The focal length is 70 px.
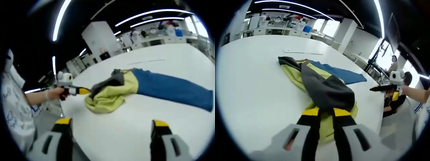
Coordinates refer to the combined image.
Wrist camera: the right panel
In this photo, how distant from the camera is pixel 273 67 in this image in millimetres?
209

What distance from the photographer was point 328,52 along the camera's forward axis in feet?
2.172

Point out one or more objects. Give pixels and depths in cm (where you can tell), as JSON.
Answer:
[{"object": "thin pale strip", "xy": [303, 52], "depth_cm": 41.8}, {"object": "seated person", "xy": [398, 103]}, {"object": "white table", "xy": [248, 84]}]

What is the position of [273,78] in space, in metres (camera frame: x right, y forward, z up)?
(-0.163, 0.177, -0.003)

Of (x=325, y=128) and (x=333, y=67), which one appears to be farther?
(x=333, y=67)

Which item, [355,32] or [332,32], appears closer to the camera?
[355,32]

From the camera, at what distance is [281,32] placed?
2146 millimetres

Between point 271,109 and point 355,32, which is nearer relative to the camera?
point 271,109

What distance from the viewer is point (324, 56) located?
504 mm

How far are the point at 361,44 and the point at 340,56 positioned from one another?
4.652 metres

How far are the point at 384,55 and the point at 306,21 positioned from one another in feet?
17.568

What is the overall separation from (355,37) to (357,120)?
556.6 centimetres

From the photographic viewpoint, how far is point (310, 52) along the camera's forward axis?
471 millimetres

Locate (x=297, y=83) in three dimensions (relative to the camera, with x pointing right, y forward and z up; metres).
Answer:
(-0.084, 0.201, -0.017)

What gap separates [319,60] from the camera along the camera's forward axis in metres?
0.422

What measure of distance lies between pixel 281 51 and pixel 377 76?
237.4 cm

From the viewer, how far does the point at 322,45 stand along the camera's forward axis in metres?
0.843

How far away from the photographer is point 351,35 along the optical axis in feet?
12.649
